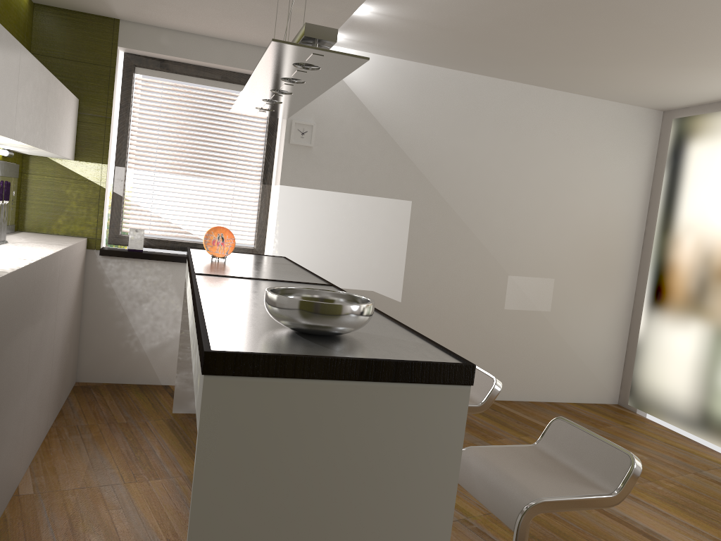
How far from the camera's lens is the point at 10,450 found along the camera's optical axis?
2763 mm

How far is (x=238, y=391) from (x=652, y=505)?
320 centimetres

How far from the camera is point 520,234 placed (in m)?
5.44

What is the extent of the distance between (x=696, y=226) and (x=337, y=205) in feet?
9.81

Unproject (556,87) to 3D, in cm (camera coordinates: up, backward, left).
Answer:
(155, -529, -166)

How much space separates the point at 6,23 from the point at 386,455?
3.65 m

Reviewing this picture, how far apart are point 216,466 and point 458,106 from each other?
4.30 meters

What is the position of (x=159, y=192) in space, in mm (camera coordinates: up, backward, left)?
(607, -4874, 1569)

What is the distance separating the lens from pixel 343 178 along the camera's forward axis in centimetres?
494

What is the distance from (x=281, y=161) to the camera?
484cm

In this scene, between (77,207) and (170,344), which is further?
(170,344)

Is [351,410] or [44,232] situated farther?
[44,232]

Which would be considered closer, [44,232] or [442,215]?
[44,232]

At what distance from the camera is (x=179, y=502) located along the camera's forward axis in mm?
3018

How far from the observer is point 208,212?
4986 mm

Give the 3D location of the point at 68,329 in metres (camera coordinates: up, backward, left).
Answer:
(-0.38, -4.09, 1.91)

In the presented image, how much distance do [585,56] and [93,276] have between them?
3.86m

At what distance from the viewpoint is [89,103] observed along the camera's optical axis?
4.48 m

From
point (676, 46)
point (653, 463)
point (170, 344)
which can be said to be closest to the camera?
point (676, 46)

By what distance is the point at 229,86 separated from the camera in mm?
4900

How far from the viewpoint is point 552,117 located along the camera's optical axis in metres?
5.40

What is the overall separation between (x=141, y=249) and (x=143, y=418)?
1.30 metres

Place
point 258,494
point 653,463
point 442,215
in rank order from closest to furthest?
point 258,494
point 653,463
point 442,215
